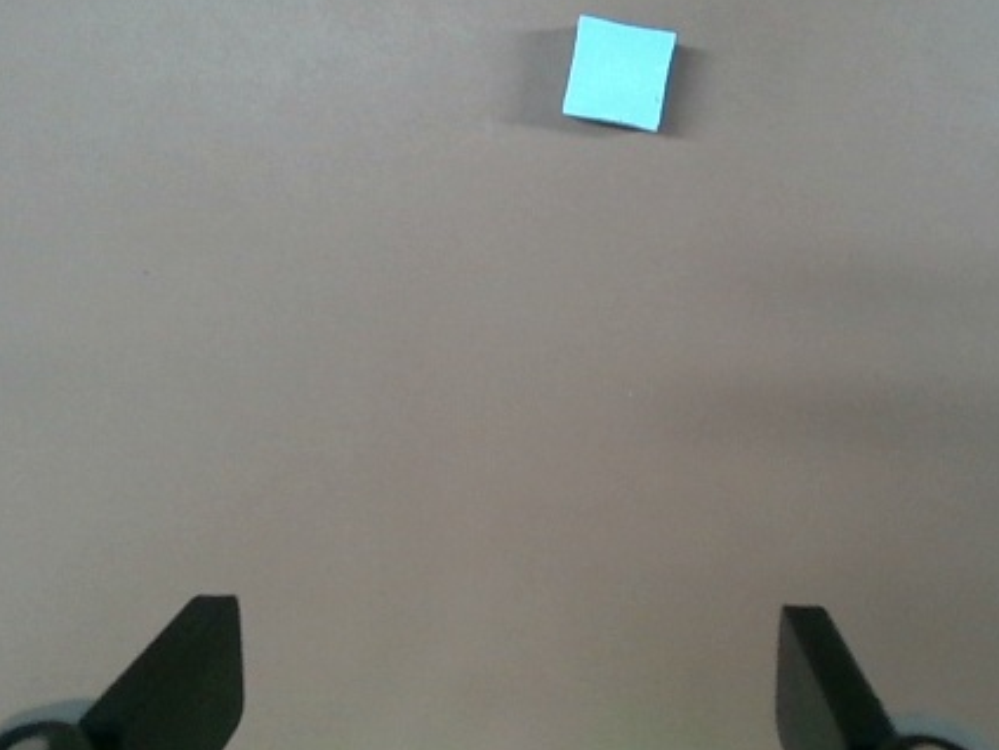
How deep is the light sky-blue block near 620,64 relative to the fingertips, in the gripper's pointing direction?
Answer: Around 402 millimeters to go.
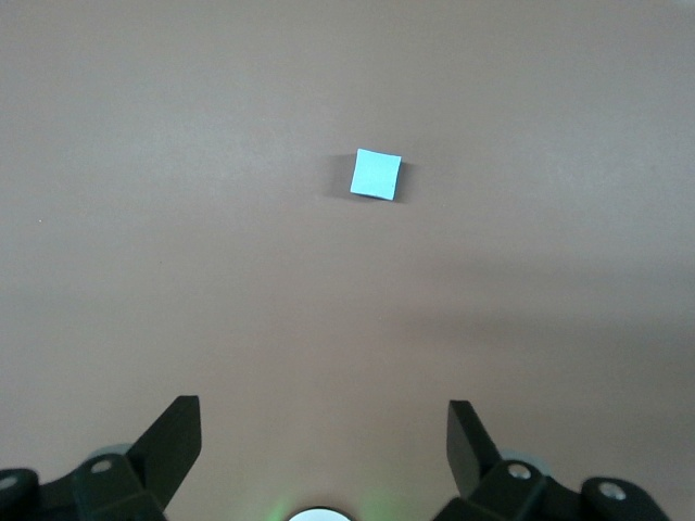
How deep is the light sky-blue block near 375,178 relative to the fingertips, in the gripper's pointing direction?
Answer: Around 420 millimeters to go.
